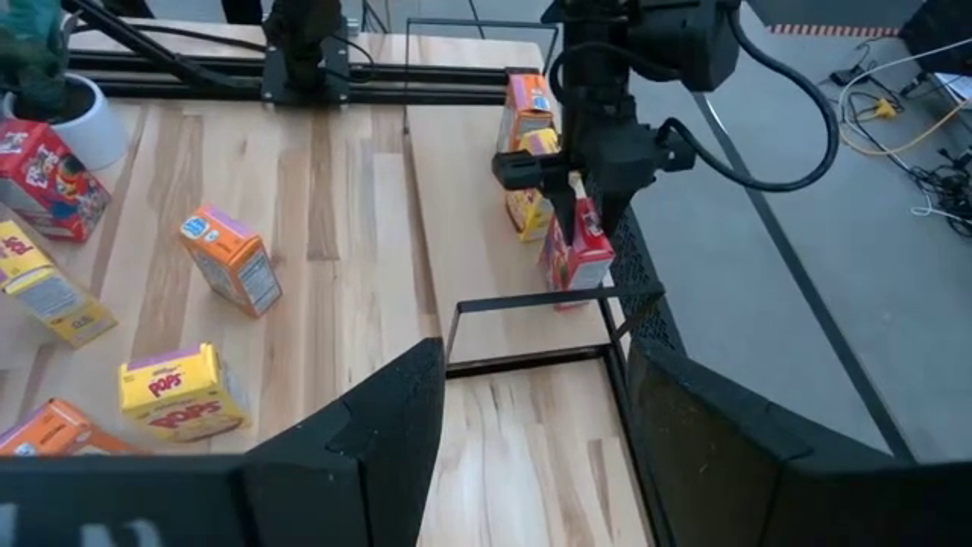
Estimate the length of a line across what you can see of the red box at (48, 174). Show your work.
Actual size ≈ 8.2 cm
Endpoints: (18, 212), (69, 149)
Size in pixels = sqrt((69 - 18)^2 + (212 - 149)^2) = 81 px
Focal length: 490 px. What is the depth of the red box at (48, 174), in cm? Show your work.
Depth = focal length * actual size / size in pixels = 490 * 8.2 / 81 = 49.6 cm
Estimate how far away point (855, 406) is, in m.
1.63
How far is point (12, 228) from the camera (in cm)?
44.3
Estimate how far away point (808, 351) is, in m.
1.71
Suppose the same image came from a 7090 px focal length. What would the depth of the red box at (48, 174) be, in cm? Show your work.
Depth = focal length * actual size / size in pixels = 7090 * 8.2 / 81 = 717.8 cm
